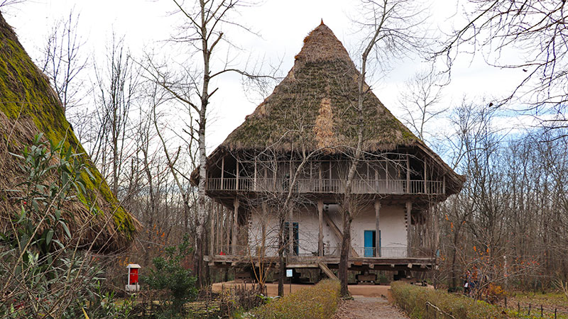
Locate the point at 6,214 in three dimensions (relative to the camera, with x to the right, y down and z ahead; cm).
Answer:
(-288, 57, 499)

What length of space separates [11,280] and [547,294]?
30495mm

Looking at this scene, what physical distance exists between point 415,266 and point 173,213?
72.7 ft

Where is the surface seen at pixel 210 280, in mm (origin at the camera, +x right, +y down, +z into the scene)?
(-3676, 6055, 24062)

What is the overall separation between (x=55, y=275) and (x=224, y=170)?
18302 mm

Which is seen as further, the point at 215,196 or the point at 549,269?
the point at 549,269

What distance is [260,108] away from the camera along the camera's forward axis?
23312mm

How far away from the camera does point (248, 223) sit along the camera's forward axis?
75.3 ft

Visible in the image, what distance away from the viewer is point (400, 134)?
2150 cm

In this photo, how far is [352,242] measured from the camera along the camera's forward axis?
23.3m

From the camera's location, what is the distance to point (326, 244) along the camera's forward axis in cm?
2298

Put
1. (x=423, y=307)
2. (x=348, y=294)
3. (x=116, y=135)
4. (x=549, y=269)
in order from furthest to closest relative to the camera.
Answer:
(x=549, y=269), (x=116, y=135), (x=348, y=294), (x=423, y=307)

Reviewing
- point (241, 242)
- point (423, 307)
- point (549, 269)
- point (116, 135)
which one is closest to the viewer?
point (423, 307)

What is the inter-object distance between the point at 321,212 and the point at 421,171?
18.5ft

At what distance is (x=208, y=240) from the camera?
113 feet

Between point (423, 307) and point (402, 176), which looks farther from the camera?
point (402, 176)

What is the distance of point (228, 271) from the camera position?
28.7 metres

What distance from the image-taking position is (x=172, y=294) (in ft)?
37.5

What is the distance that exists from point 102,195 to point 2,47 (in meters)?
2.83

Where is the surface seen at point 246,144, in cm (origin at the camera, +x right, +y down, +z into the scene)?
(-167, -65, 2153)

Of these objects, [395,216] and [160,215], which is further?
[160,215]

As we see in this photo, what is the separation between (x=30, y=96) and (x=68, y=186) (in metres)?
3.55

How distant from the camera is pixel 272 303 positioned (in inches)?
324
